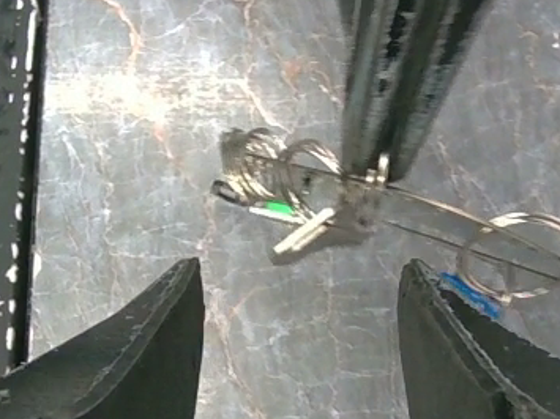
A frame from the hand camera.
[request] Compute the depth of pixel (14, 219) in camera coordinates. (in inches) A rough figure will do. Tell me briefly.
[reply] 15 inches, roughly.
[request] Where along the depth axis is pixel (186, 59), counting from the camera in inches? A rough figure will do. Tell me briefly.
[reply] Roughly 15 inches.
[request] So how far away from us is pixel (384, 273) in this picture in inches? A rough figure will do. Answer in a sentence.
[reply] I'd say 14 inches.
